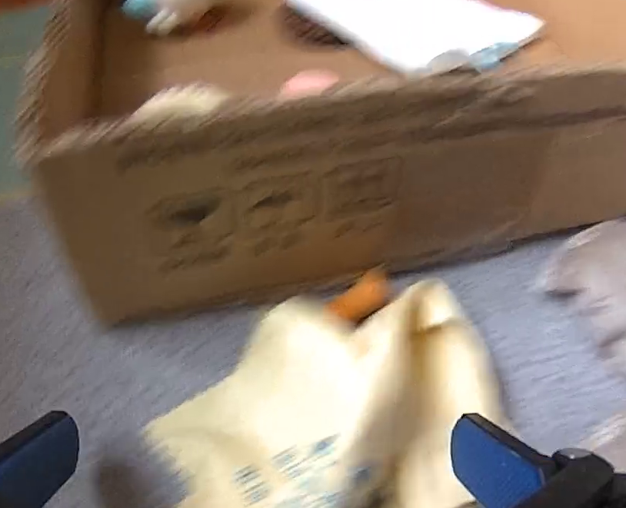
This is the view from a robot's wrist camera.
the depth at pixel <202, 54>, in mm? -> roughly 271 millimeters
depth from camera for pixel <109, 326>
Measure in mm. -> roughly 176 millimeters
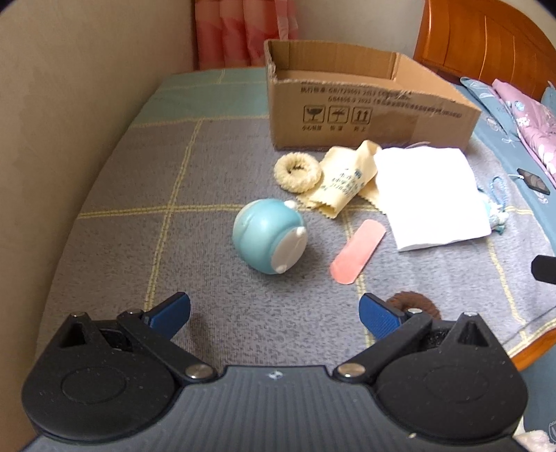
the depth at pixel <73, 180>, in mm? -> roughly 209 millimeters
depth from camera for pixel <317, 101>
Measure in mm. -> roughly 212 millimeters
